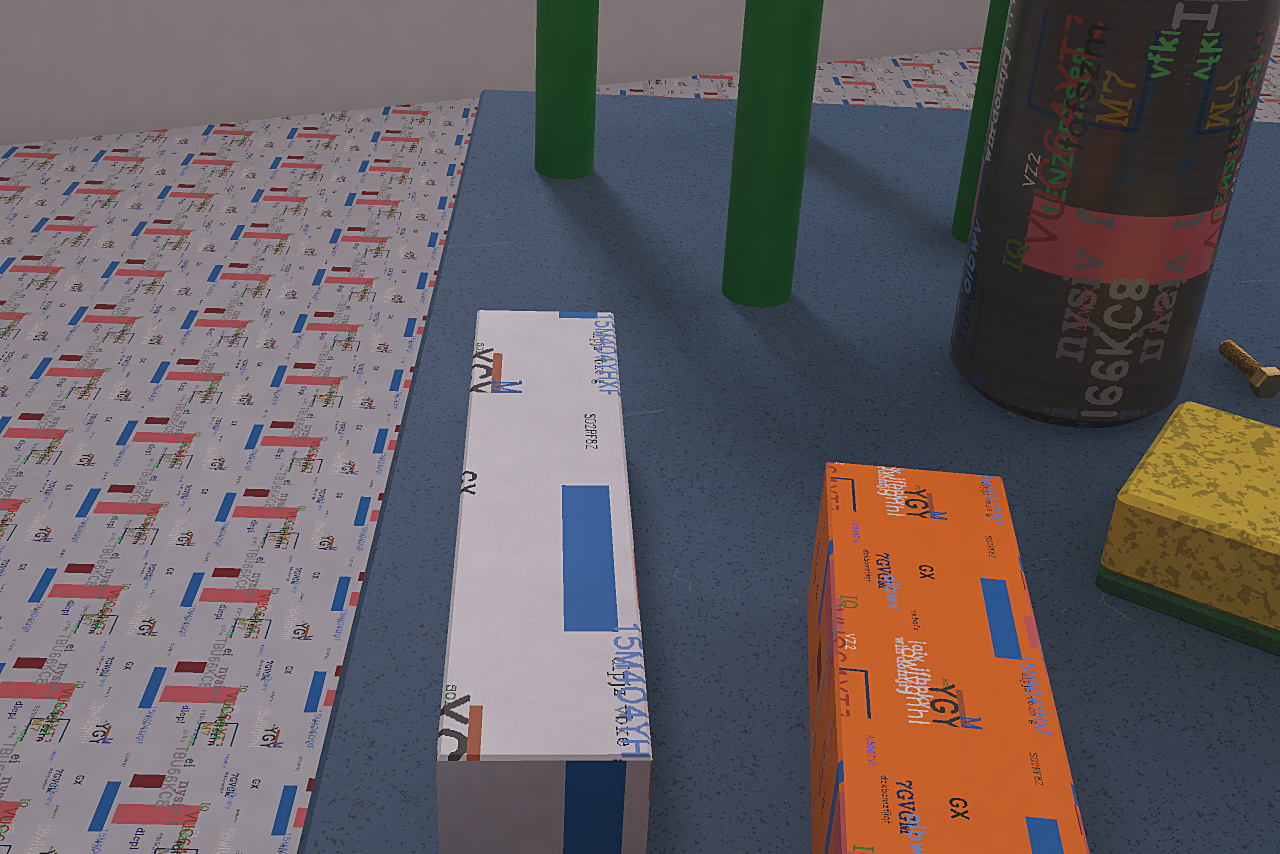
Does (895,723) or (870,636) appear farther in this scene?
(870,636)

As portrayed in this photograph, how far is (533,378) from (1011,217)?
153 millimetres

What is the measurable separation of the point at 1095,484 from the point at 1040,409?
1.29 inches

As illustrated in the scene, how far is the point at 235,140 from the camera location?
3093mm

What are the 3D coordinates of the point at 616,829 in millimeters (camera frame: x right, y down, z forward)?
(-4, 77, 279)

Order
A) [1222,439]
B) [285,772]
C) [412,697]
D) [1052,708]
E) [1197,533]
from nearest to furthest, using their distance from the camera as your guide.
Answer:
[1052,708], [412,697], [1197,533], [1222,439], [285,772]

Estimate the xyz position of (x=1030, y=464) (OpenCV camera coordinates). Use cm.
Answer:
(11.7, 1.1, 43.6)

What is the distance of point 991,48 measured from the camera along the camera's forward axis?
54.1 cm

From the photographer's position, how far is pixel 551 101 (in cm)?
60.1

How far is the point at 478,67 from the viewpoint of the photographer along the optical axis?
3377mm

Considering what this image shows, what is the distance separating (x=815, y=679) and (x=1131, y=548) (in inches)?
3.95

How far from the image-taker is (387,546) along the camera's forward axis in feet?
1.26

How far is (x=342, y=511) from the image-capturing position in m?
1.93

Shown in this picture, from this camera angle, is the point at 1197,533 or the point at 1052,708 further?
the point at 1197,533

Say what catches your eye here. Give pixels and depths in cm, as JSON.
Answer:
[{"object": "box", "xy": [544, 603], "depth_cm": 30.8}]

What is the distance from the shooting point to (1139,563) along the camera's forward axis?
0.37 m

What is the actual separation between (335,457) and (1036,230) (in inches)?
67.16

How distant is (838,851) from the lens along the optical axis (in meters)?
0.25
